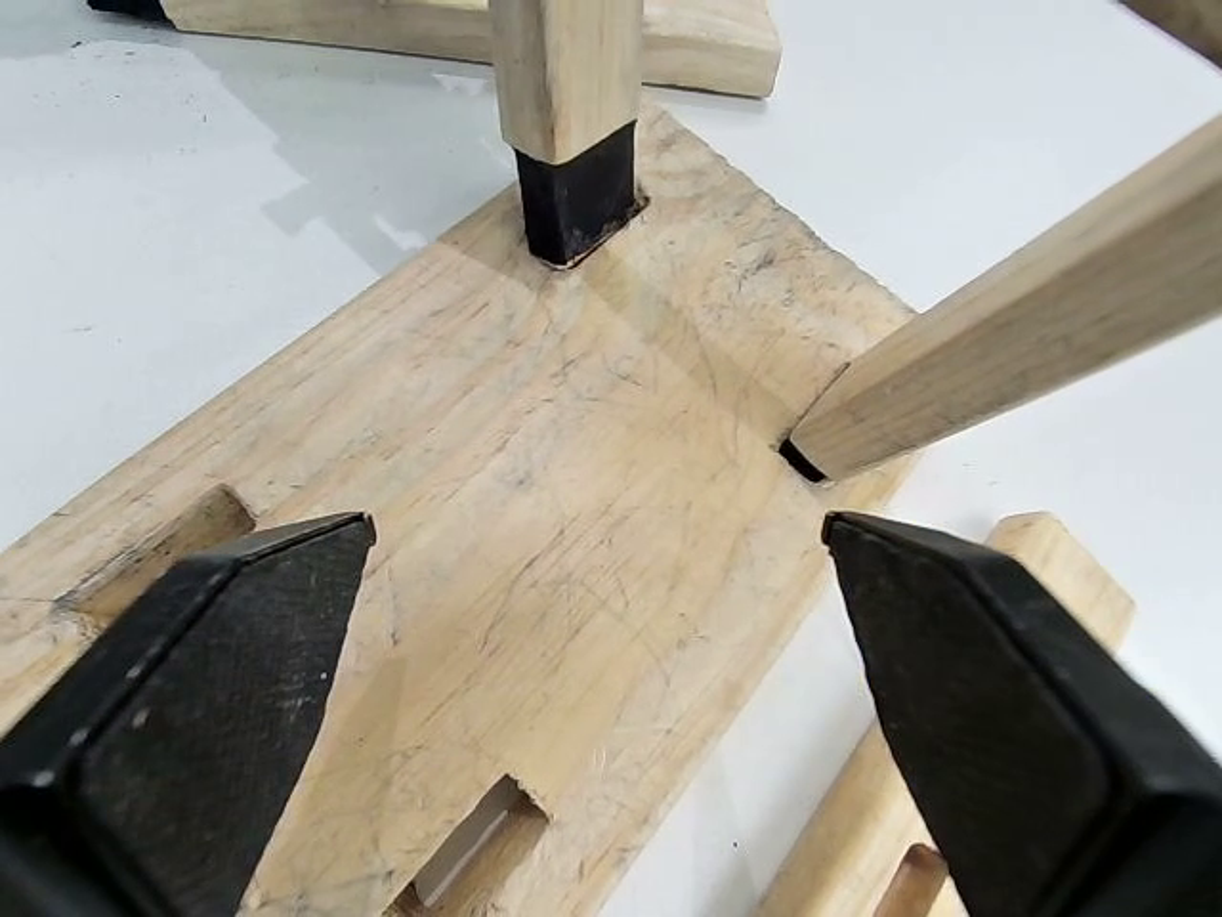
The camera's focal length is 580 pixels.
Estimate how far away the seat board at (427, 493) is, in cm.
13.2
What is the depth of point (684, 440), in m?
0.14
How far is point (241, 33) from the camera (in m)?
0.20
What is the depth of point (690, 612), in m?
0.13
